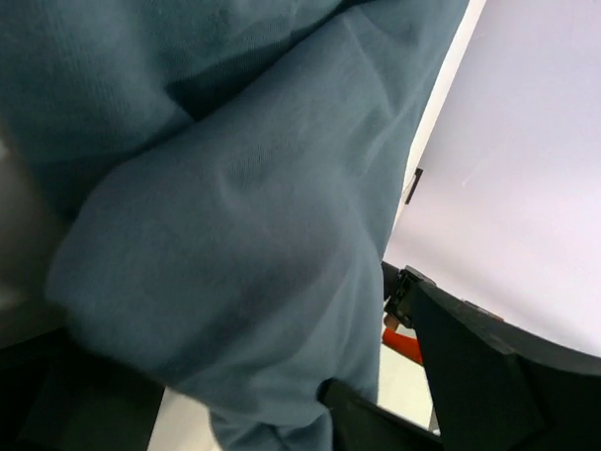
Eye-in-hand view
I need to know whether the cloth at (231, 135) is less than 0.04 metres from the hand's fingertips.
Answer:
nope
